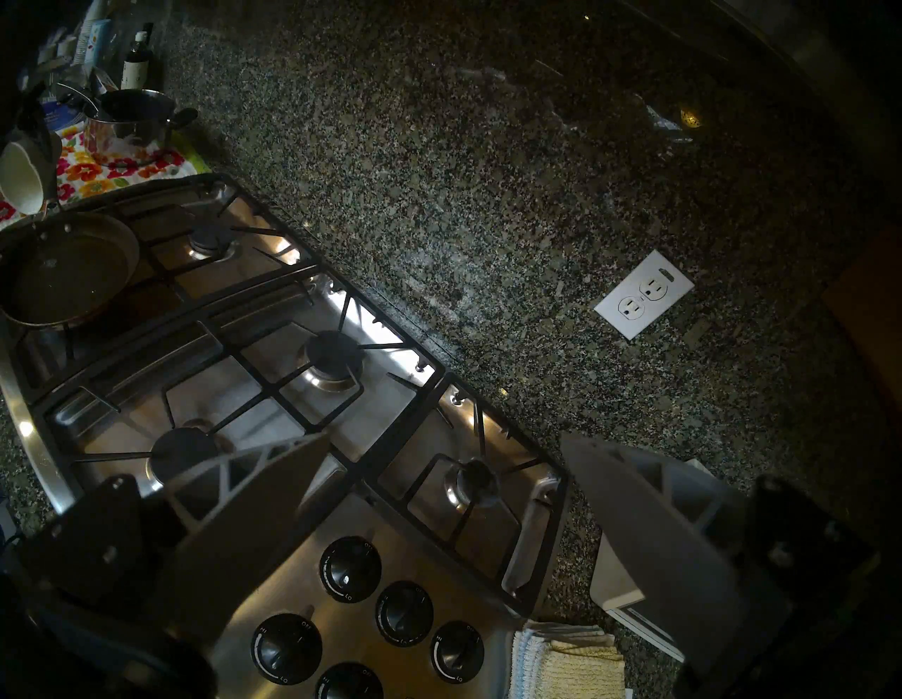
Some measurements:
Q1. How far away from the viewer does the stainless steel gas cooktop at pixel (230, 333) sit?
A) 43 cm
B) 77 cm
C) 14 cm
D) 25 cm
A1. A)

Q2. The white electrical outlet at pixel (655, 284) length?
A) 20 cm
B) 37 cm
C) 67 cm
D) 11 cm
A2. D)

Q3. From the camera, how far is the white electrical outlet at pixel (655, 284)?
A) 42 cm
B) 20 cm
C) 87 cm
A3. A)

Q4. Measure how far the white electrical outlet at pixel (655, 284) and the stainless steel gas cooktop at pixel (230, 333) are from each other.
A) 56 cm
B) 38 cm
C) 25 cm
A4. A)

